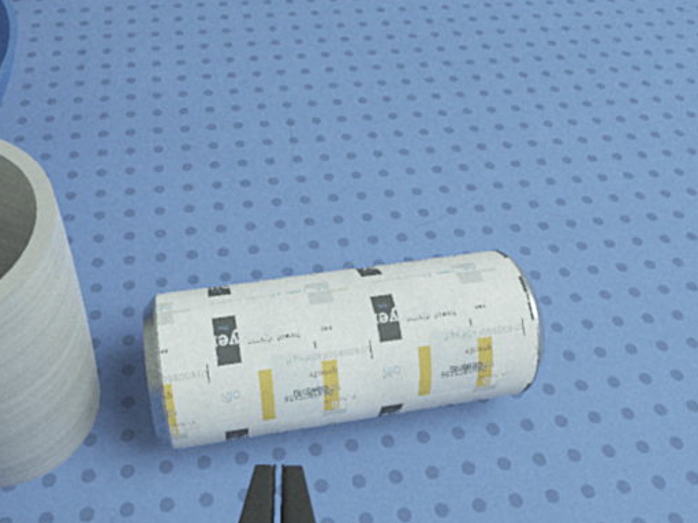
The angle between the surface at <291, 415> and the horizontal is 81 deg.
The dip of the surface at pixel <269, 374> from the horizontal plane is 43 deg.
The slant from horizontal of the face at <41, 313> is 88 deg.
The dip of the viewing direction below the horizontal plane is 52 deg.
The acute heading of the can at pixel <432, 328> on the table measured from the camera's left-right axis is 13 deg.
